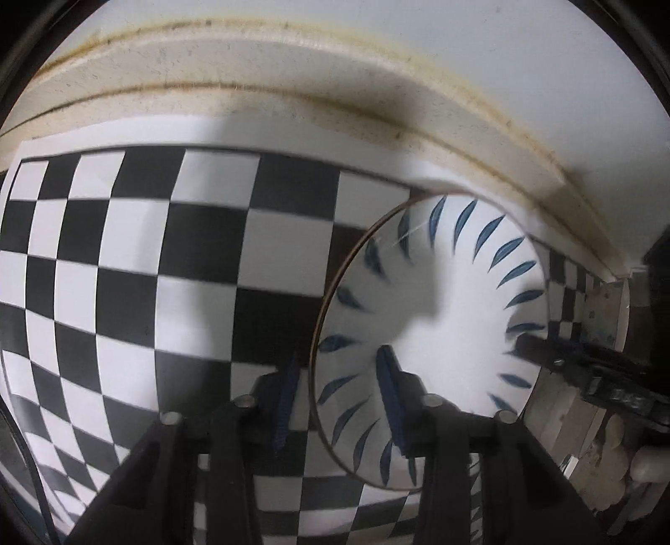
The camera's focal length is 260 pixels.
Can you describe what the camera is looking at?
A round white dish with a brown rim and blue marks rests on a black-and-white checkered surface. Dark gripper fingers reach in from the bottom of the view, and a pale, stained ledge curves across the top.
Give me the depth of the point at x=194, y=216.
I'd say 4.4 in.
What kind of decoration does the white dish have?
It has a ring of blue, leaf-like strokes around its inside edge.
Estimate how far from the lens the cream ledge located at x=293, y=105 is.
I'd estimate 4.8 in.
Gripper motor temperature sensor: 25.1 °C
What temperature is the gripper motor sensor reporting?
25.1 °C
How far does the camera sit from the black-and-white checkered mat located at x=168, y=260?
The camera is 4.2 in from the black-and-white checkered mat located at x=168, y=260.
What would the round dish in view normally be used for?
Holding or serving food
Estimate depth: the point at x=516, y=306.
Maybe 5.8 in.
